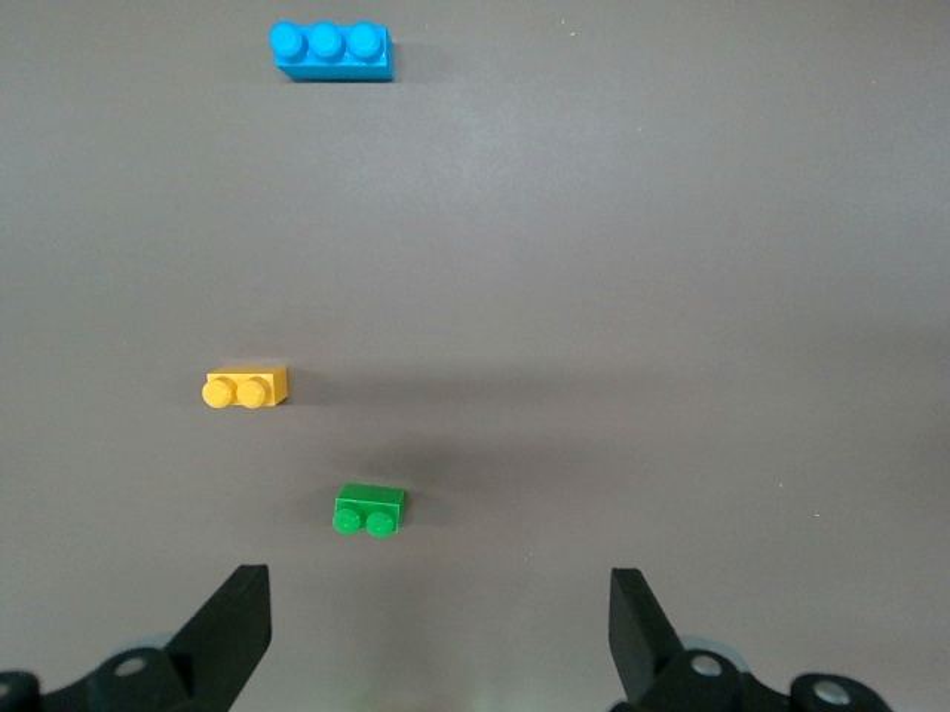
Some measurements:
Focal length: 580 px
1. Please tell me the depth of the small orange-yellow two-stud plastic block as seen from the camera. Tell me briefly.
Estimated at 522 millimeters.
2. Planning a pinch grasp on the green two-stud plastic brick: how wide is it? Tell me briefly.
Just about 65 millimeters.
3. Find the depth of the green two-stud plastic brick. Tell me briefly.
Roughly 555 millimeters from the viewpoint.
